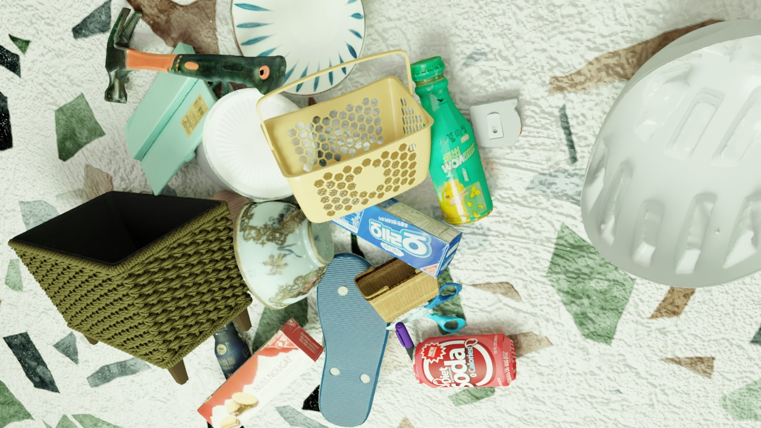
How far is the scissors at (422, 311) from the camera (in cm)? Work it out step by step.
Opposite edges: (388, 325), (465, 325)
True size across the view ≈ 11.4 cm
Apparent size = 465 − 388 = 77 px
Focal length ≈ 550 px
Distance = focal length × true size ÷ apparent size = 550 × 11.4 ÷ 77 = 81.4 cm
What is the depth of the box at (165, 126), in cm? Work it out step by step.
Opposite edges: (208, 84), (147, 180)
True size across the view ≈ 16.4 cm
Apparent size = √((208 − 147)² + (180 − 84)²) = 114 px
Distance = focal length × true size ÷ apparent size = 550 × 16.4 ÷ 114 = 79.1 cm
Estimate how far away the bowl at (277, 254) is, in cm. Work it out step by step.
Opposite edges: (282, 200), (282, 308)
True size across the view ≈ 15.2 cm
Apparent size = 308 − 200 = 108 px
Distance = focal length × true size ÷ apparent size = 550 × 15.2 ÷ 108 = 77.4 cm
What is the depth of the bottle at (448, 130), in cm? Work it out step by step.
Opposite edges: (426, 58), (470, 222)
True size across the view ≈ 21.6 cm
Apparent size = √((470 − 426)² + (222 − 58)²) = 170 px
Distance = focal length × true size ÷ apparent size = 550 × 21.6 ÷ 170 = 69.9 cm
